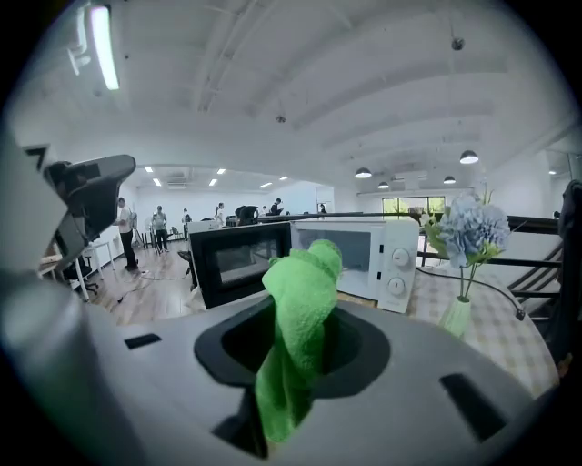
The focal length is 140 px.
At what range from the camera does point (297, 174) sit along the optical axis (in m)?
4.251

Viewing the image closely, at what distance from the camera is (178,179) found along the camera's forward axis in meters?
4.194

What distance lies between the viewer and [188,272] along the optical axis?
6.960ft

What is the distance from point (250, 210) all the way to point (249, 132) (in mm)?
2750

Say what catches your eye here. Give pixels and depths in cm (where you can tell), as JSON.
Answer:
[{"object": "flowers", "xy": [470, 232]}, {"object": "cloth", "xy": [302, 305], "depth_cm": 8.0}]

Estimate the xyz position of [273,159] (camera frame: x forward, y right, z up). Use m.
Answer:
(3.605, -0.542, 1.975)

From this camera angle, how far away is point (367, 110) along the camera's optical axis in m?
2.407

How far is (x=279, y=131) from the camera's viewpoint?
134.36 inches

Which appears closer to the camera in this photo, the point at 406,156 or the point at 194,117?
the point at 194,117

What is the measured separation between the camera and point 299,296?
8.4cm

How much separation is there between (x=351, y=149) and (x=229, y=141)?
3.835 meters

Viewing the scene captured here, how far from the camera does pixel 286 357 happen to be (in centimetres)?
7.6

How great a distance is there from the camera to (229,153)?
2834 mm

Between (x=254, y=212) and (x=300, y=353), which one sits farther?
(x=254, y=212)

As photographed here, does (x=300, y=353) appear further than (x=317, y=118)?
No

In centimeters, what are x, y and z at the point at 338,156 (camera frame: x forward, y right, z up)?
(464.9, 173.8, 276.5)

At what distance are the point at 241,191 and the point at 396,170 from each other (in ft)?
21.319

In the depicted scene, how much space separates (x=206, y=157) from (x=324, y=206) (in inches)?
187.34
